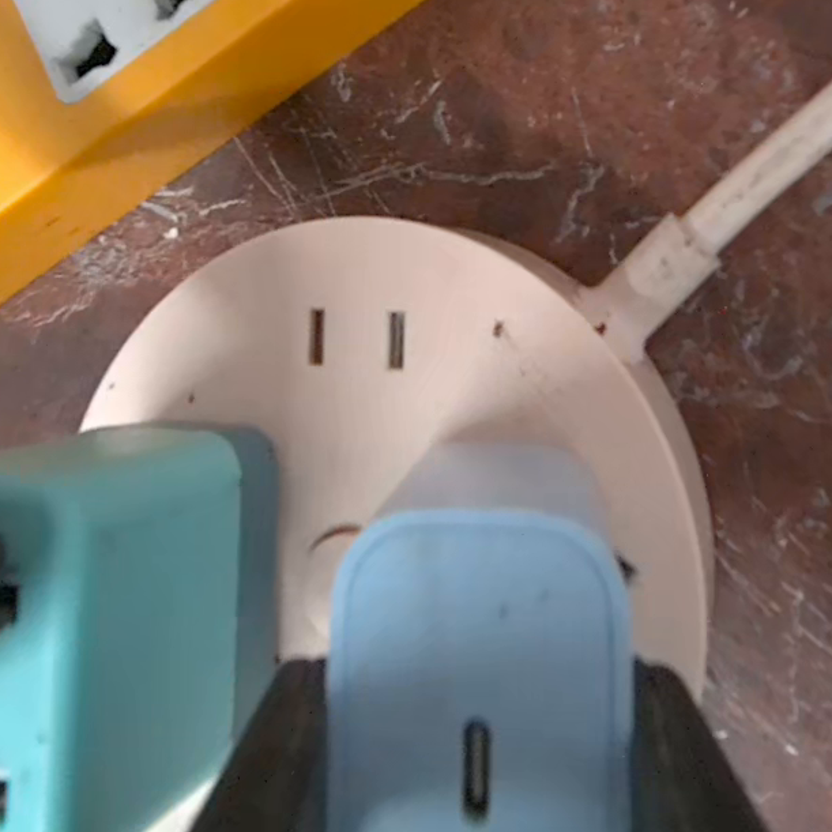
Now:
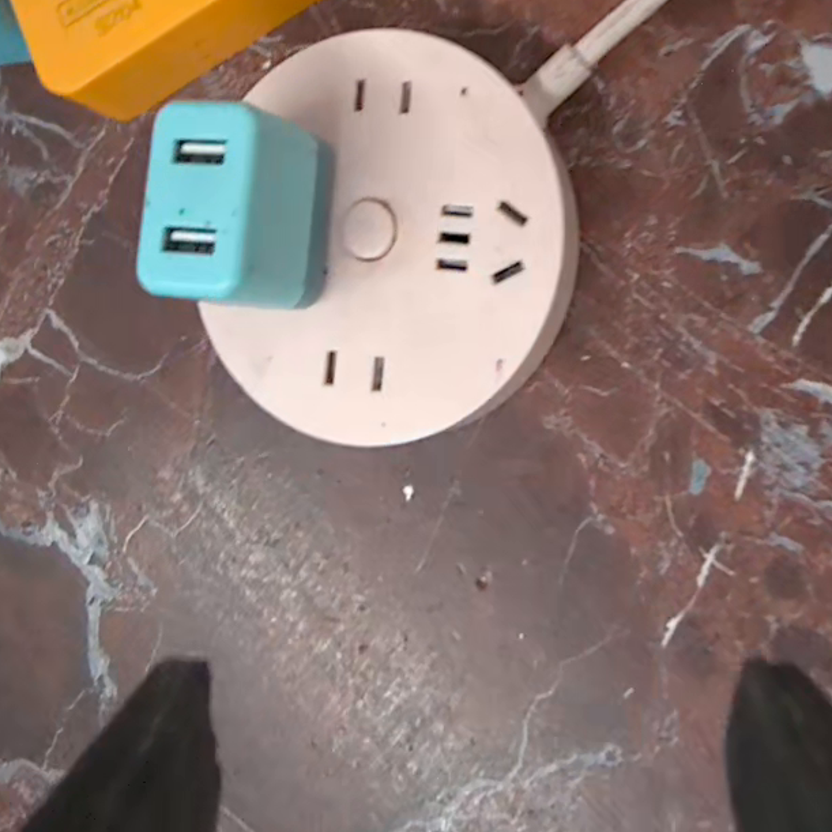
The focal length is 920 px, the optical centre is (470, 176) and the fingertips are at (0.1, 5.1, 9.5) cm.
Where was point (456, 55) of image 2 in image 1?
[482, 258]
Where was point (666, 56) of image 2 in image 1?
[828, 214]
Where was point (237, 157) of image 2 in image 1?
[44, 610]
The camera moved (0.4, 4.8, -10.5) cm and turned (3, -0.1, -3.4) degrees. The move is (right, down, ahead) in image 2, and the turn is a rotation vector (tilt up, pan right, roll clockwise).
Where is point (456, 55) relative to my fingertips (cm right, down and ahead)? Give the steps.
Match in image 1: (482, 258)
Lens distortion: small
With the camera's turn undone = (482, 258) rotated by (-3, 0.1, 3.4) degrees = (477, 307)
Disparity in y = 307 - 55 = 252 px
Pixels from centre = 307 - 176 = 131 px
Depth = (focal length × move down - pixels from centre × move ahead) / disparity = (920 × 4.8 - 131 × (-10.5)) / 252 = (4416 - (-1375.5)) / 252 = 5791.5 / 252 = 23.0 cm
Right of the camera ≈ -0.3 cm
Down from the camera ≈ -2.8 cm
From the fingertips = (right, down, depth) - fingertips = (-0.3, -2.8, 23.0) - (0.1, 5.1, 9.5) = (-0.4, -7.9, 13.5) cm
Between the fingers? no
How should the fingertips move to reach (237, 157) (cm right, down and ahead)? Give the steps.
Match in image 1: (44, 610)
Lens distortion: small
With the camera's turn undone = (44, 610) rotated by (-3, 0.1, 3.4) degrees = (8, 643)
Disparity in y = 643 - 157 = 486 px
Pixels from centre = 643 - 176 = 467 px
Depth = (focal length × move down - pixels from centre × move ahead) / disparity = (920 × 4.8 - 467 × (-10.5)) / 486 = (4416 - (-4903.5)) / 486 = 9319.5 / 486 = 19.2 cm
Right of the camera = (x - centre x) × depth / focal length = (237 - 470) × 19.2 / 920 = -4.9 cm
Down from the camera = (y - centre y) × depth / focal length = (157 - 176) × 19.2 / 920 = -0.4 cm
From the fingertips = (right, down, depth) - fingertips = (-4.9, -0.4, 19.2) - (0.1, 5.1, 9.5) = (-5.0, -5.5, 9.7) cm
Between the fingers? no
